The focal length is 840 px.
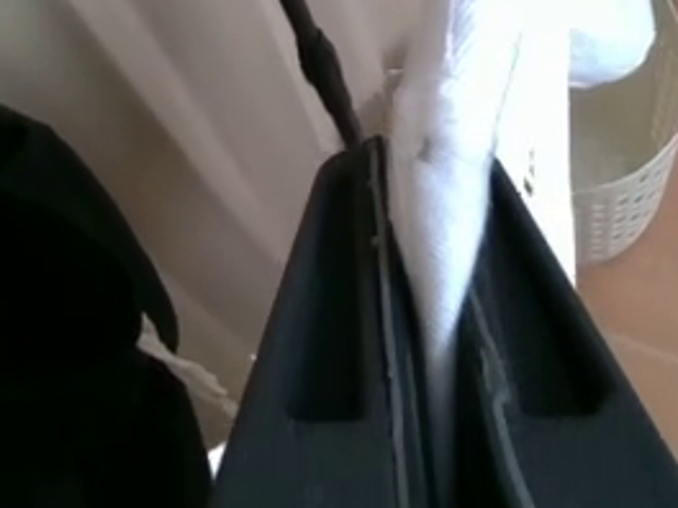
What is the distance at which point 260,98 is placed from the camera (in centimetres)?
108.3

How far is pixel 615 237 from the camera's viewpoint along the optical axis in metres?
1.287

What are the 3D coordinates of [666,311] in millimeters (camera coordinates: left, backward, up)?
(-522, -1332, -90)

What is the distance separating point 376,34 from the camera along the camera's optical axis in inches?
50.76

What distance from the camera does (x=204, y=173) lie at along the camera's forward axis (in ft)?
3.433

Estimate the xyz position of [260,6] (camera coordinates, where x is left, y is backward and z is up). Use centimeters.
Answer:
(9.5, -100.5, 30.4)

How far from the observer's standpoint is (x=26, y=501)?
0.420 meters

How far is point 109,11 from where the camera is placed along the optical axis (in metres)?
0.818

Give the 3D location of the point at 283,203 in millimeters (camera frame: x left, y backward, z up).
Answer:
(80, -1231, 76)

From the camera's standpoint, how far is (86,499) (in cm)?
46.8

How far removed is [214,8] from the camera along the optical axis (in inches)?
36.87

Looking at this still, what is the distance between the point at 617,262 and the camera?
1395 mm

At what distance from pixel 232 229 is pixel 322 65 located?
19.04 inches
